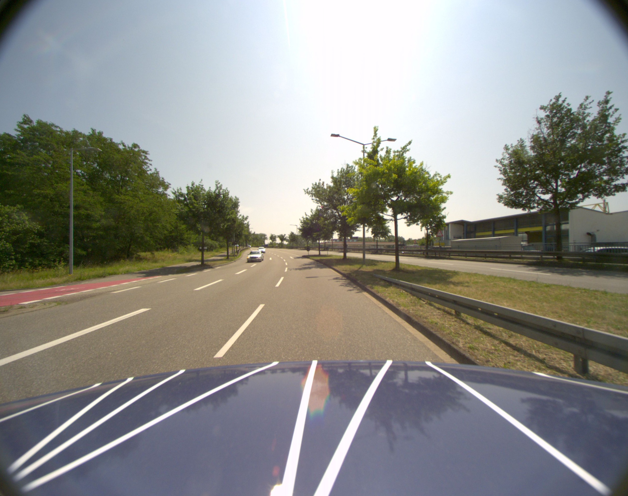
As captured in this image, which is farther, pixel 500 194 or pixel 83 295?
pixel 500 194

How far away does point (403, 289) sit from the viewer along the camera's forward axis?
6.58 meters

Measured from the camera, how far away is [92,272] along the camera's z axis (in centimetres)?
1629

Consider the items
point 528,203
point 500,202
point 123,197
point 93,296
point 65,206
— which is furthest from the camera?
point 123,197

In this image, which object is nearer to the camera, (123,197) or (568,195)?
(568,195)

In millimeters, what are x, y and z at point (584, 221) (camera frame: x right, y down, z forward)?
(29593, -3213, 24205)

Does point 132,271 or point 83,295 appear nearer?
point 83,295

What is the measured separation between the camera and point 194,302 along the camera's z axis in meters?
7.41

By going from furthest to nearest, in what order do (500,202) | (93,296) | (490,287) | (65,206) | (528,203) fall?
(65,206) > (500,202) > (528,203) > (93,296) > (490,287)

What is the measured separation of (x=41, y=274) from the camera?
15696mm

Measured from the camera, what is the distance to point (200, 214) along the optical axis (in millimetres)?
19229

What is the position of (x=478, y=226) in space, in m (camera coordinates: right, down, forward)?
(27.58, -4.00, 37.22)

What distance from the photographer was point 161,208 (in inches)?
1010

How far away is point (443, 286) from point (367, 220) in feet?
20.1

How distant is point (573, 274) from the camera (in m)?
10.5

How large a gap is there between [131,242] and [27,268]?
1140cm

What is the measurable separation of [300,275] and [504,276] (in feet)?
33.7

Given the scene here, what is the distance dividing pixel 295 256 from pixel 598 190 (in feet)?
103

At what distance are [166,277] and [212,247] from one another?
39090mm

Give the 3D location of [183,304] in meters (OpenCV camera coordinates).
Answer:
(-4.31, 1.76, 7.20)

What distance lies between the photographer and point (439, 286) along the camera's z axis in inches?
319

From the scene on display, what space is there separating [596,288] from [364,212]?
28.5 feet

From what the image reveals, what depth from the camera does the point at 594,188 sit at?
12.4m
